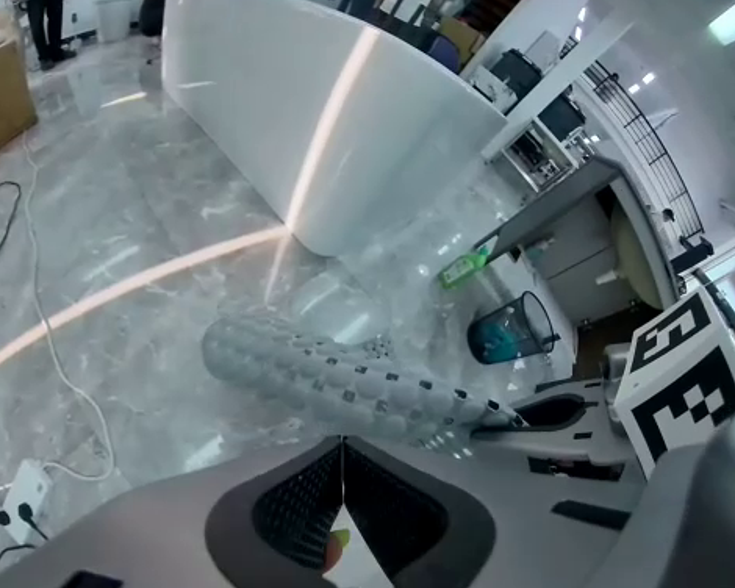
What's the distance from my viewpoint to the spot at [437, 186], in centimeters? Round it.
90 cm
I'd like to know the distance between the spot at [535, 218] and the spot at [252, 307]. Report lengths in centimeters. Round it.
104 cm
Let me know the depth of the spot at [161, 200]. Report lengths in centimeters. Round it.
57 cm
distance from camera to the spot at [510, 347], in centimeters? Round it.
82 cm
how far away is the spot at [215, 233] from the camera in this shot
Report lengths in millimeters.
609 mm
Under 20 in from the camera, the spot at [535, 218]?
no
